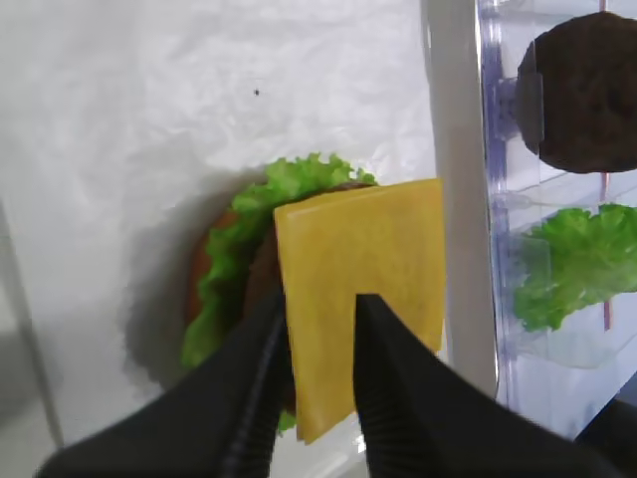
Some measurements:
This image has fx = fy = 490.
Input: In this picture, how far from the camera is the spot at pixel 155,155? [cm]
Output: 17.5 centimetres
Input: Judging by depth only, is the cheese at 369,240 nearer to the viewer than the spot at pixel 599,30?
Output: Yes
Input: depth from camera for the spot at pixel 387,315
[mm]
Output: 104 millimetres
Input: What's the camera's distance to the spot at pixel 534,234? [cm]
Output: 31.7 centimetres
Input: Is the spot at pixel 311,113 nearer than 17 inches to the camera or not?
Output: Yes
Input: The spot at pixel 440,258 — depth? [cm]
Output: 21.4 centimetres
